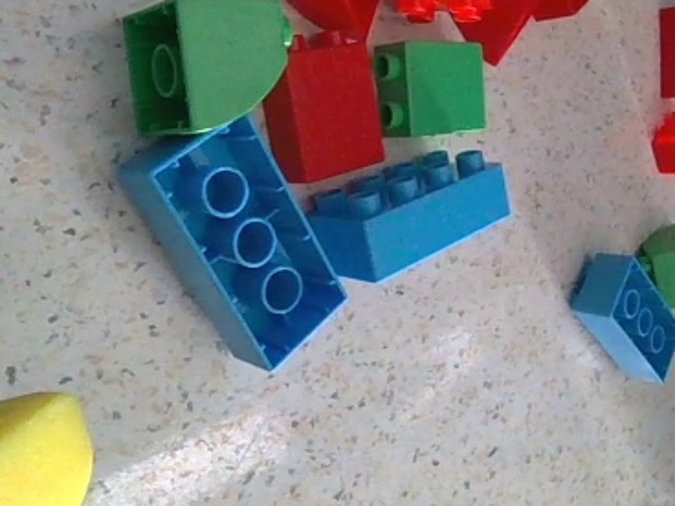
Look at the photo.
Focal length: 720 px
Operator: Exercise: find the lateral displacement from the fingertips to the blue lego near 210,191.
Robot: Left by 5.4 cm.
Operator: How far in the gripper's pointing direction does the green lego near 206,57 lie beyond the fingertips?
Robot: 9.2 cm.
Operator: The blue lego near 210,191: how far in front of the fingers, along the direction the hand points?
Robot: 9.6 cm.
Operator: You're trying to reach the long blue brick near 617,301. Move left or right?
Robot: Right.
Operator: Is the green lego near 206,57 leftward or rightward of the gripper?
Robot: Left.
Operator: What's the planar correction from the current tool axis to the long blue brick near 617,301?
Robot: Right by 8.9 cm and down by 11.9 cm.
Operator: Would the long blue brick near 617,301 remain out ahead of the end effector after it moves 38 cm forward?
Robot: Nope.
